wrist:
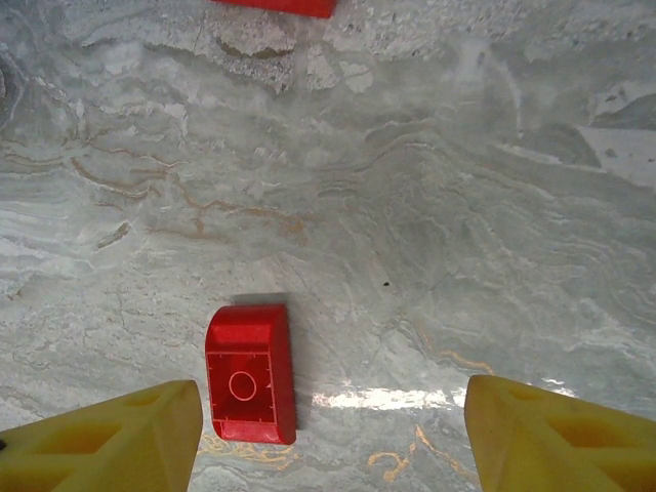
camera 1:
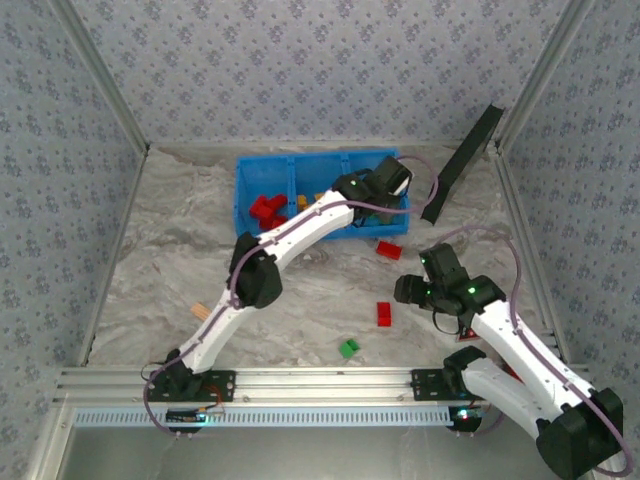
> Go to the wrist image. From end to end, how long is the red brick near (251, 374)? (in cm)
5.9
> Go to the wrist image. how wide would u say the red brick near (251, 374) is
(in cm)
3.7
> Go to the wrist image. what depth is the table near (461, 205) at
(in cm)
16.3
